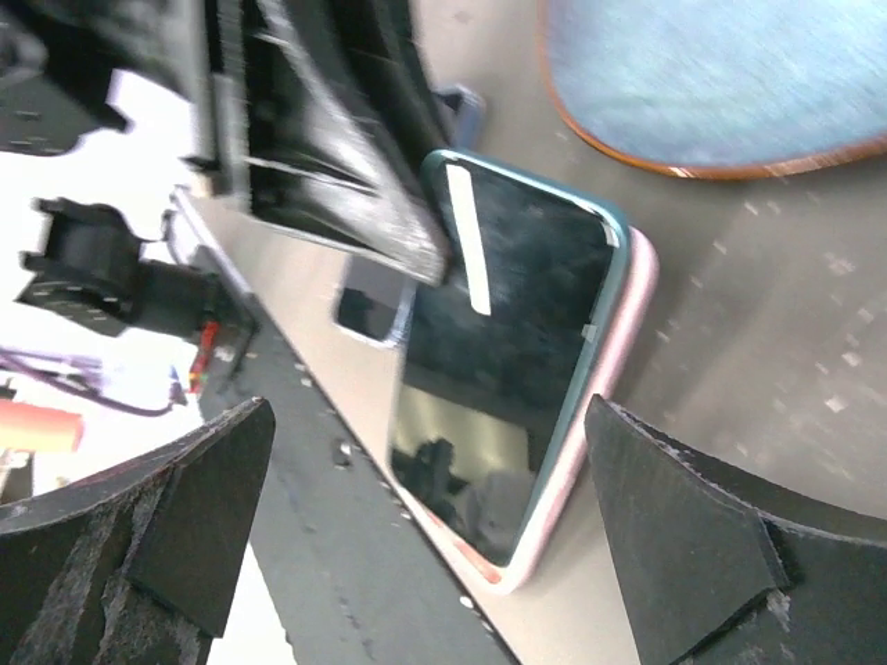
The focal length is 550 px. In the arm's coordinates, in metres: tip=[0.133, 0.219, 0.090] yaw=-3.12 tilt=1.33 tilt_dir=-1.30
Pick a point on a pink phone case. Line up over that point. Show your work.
Pink phone case: pixel (501, 581)
Where the gripper would land: (524, 431)
Error right in the image ≈ -0.039 m
Error up in the image ≈ -0.049 m
Image right, in the arm's axes = (cos(yaw), sin(yaw)) = (cos(-3.12), sin(-3.12)) = (-1.000, -0.022)
Image up, in the arm's axes = (-sin(yaw), cos(yaw)) = (0.022, -1.000)
Move = error right × image right + error up × image up = -0.039 × (-1.000, -0.022) + (-0.049) × (0.022, -1.000) = (0.038, 0.050) m
Target = tip + move = (0.133, 0.219) + (0.038, 0.050) = (0.171, 0.269) m
Length of the move = √(0.038² + 0.050²) = 0.063 m
Lined up to begin with (within 0.02 m)? 0.063 ≥ 0.02, so no
